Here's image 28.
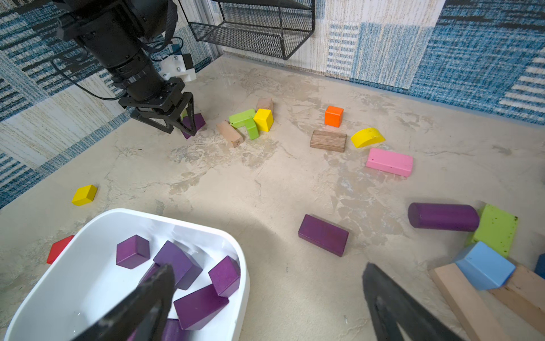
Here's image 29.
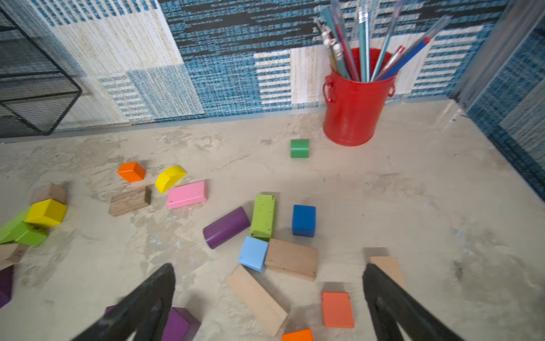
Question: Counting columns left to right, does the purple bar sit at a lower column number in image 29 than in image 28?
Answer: yes

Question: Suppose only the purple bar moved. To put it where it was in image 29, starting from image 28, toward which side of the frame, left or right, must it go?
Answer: left

